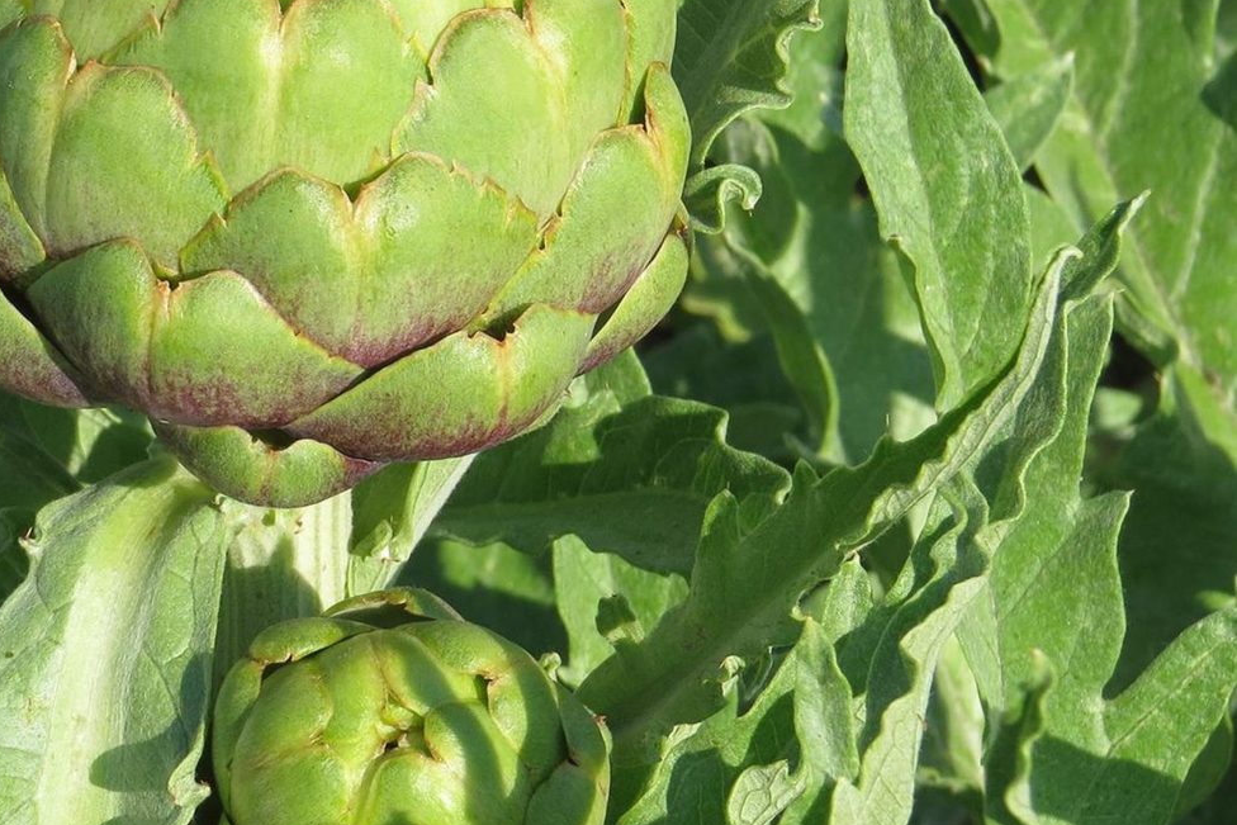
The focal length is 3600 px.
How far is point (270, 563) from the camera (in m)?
0.556
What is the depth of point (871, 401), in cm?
71.1
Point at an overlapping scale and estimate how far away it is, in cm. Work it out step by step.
Pixel: (285, 77)
Edges: (131, 41), (407, 107)
Size in pixels = √((407 − 131)² + (107 − 41)²) = 284 px
Physical size ≈ 3.7 cm
Depth = focal length × physical size / size in pixels = 3600 × 3.7 / 284 = 46.9 cm
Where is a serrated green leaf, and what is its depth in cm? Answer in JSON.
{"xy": [933, 164], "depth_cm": 57.9}
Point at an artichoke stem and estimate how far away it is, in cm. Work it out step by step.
Pixel: (282, 568)
Edges: (214, 671), (347, 491)
Size in pixels = √((347 − 214)² + (671 − 491)²) = 224 px
Physical size ≈ 3.5 cm
Depth = focal length × physical size / size in pixels = 3600 × 3.5 / 224 = 56.2 cm
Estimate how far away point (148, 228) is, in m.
0.476
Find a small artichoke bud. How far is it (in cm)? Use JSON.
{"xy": [397, 787], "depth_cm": 50.2}
